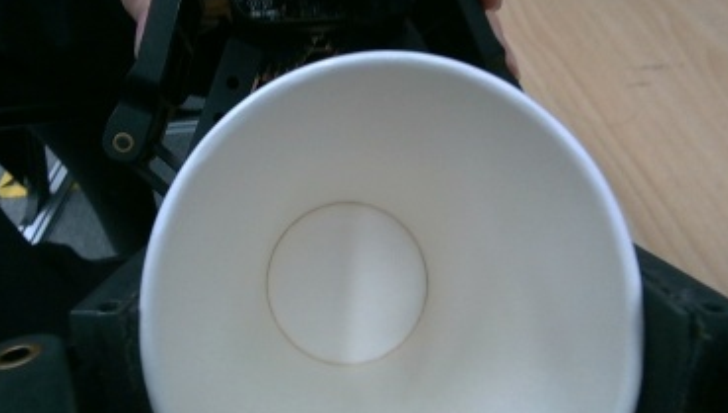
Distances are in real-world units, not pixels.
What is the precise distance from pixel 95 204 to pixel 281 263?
1.353ft

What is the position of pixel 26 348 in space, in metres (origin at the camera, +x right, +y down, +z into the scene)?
(-0.048, 0.020, 0.057)

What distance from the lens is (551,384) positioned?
76 mm

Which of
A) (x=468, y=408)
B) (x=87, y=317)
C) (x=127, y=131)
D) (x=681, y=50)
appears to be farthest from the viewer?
(x=681, y=50)

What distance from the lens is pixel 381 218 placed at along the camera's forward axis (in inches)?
4.16

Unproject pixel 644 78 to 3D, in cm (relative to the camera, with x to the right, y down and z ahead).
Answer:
(20.0, -9.1, 31.5)

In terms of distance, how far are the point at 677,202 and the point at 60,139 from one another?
17.77 inches

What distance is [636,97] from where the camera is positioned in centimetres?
30.0

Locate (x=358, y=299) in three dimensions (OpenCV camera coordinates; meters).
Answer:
(-0.002, 0.025, 0.115)

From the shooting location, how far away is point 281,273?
106 millimetres

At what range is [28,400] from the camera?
48 millimetres

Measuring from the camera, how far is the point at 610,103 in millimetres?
298

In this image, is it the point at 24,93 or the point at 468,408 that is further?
the point at 24,93

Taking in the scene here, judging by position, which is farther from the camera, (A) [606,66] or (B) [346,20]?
(A) [606,66]

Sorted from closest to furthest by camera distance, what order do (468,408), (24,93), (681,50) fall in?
(468,408)
(24,93)
(681,50)

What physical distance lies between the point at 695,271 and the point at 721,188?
0.210 ft

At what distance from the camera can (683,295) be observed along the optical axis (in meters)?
0.063

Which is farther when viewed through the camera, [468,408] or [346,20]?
[346,20]

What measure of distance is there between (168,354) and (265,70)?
0.083 metres

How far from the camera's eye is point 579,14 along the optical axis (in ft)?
1.252

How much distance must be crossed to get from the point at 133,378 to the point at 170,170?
0.064 m

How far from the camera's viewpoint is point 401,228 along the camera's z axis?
0.346ft

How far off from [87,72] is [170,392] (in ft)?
1.031
